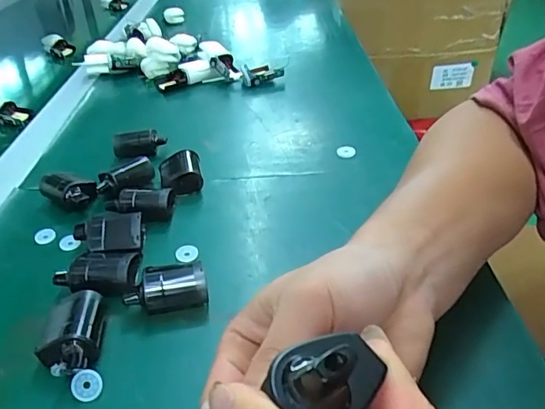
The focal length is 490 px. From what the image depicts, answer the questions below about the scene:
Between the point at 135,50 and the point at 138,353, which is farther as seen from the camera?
the point at 135,50

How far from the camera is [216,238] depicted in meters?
0.381

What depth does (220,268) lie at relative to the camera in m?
0.351

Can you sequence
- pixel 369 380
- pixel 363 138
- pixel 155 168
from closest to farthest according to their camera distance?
pixel 369 380, pixel 155 168, pixel 363 138

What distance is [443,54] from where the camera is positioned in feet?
3.343

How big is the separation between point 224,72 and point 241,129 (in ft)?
0.502

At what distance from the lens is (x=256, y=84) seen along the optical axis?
0.645 m

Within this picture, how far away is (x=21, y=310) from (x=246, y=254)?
0.546ft

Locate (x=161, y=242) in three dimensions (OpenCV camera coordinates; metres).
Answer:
(-0.088, 0.030, 0.375)

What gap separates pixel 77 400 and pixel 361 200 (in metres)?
0.261

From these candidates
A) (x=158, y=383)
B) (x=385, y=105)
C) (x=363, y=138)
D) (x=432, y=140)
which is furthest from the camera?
(x=385, y=105)

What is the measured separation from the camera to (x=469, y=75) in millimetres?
1063

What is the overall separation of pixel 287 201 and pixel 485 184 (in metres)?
0.160

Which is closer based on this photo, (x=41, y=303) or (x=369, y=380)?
(x=369, y=380)

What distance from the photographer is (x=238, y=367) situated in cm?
21.4

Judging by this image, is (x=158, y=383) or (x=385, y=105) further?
(x=385, y=105)

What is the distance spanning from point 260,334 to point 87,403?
117 mm

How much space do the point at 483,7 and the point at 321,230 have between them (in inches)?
30.72

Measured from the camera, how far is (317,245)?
0.368 m

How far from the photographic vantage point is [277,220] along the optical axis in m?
0.401

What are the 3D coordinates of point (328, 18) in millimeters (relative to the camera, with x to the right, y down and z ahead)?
(148, -508, 1389)

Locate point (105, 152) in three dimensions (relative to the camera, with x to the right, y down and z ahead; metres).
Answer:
(-0.196, -0.061, 0.556)

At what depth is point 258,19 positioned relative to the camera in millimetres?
1336
